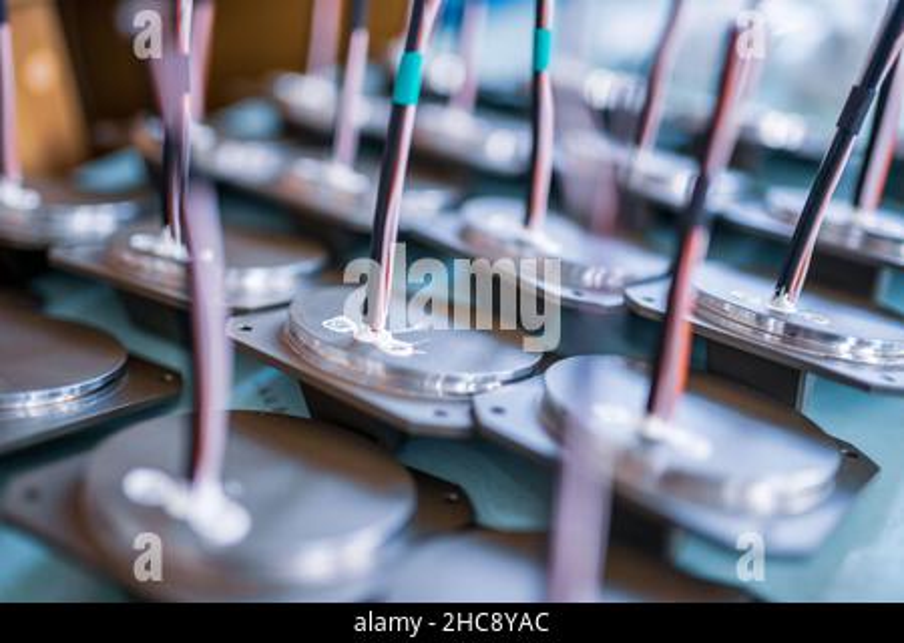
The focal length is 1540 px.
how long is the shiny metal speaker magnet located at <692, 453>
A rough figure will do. around 0.05 m
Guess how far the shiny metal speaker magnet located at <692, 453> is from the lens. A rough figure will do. That's 0.22 m.
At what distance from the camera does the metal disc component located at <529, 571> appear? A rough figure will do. Estimated at 0.22 m.
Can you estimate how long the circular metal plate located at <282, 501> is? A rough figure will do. About 0.04 m.
